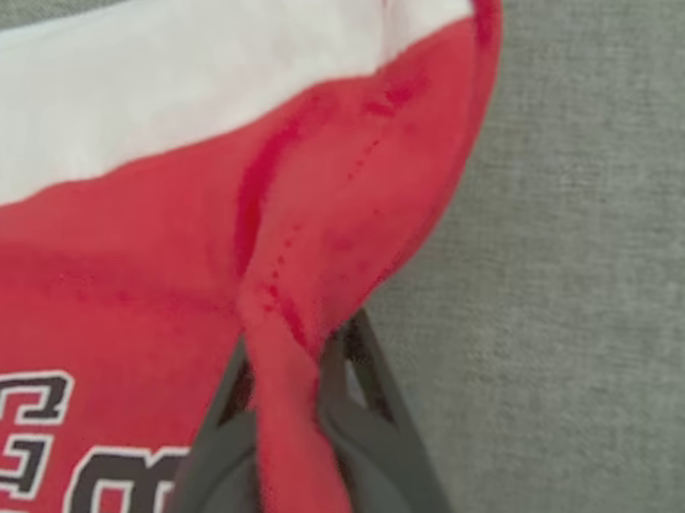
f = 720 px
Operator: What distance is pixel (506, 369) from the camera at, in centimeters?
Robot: 12.4 cm.
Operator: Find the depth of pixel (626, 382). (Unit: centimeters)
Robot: 12.2 cm.
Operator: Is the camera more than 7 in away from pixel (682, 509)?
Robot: Nope.
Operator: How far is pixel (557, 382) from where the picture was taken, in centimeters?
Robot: 12.3 cm.
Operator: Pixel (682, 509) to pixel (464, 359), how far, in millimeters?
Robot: 40 mm.
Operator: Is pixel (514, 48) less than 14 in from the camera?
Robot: Yep.
